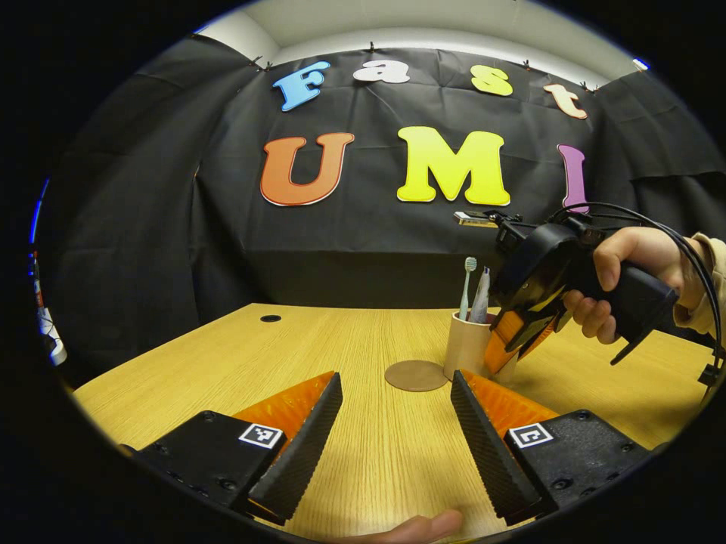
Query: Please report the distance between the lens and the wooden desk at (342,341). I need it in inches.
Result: 17.0in.
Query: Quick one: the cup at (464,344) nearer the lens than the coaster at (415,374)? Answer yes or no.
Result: Yes.
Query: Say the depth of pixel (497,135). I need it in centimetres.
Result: 58.5cm.
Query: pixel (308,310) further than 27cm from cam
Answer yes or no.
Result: Yes.
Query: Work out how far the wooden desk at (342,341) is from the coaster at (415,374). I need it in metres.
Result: 0.170m.
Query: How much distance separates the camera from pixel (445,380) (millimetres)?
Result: 278mm.
